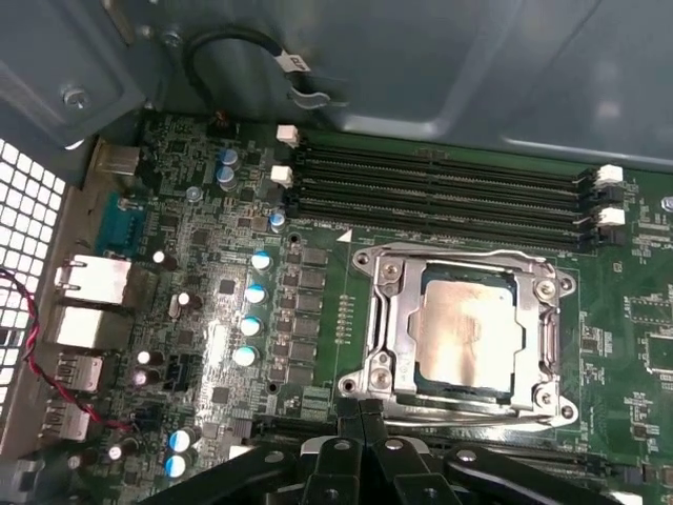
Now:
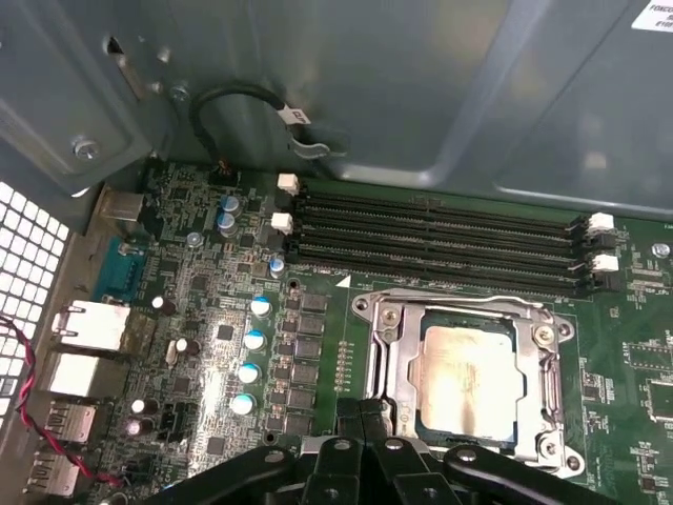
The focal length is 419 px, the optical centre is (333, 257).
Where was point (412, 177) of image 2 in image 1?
[416, 128]
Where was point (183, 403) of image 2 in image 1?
[187, 355]
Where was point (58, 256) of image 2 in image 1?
[56, 210]
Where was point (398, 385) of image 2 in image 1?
[397, 338]
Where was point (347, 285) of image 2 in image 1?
[348, 240]
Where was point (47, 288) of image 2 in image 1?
[47, 243]
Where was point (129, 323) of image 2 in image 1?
[131, 277]
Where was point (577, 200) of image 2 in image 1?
[587, 152]
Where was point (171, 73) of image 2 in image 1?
[162, 15]
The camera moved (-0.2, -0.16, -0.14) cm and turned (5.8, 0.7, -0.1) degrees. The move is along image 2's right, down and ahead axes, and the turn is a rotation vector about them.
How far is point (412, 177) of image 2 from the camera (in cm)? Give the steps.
Same point in image 1: (416, 128)
Lens distortion: small
Without the rotation = (416, 128) rotated by (-5.8, -0.7, 0.1) degrees = (409, 174)
Parallax in x = 409 - 412 = -3 px, too small to triangulate
Estimated depth ≈ 20.8 cm
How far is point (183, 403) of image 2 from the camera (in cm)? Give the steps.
Same point in image 1: (187, 355)
Lens distortion: small
Without the rotation = (187, 355) rotated by (-5.8, -0.7, 0.1) degrees = (177, 401)
Parallax in x = 177 - 183 = -6 px, too small to triangulate
Estimated depth ≈ 17.2 cm
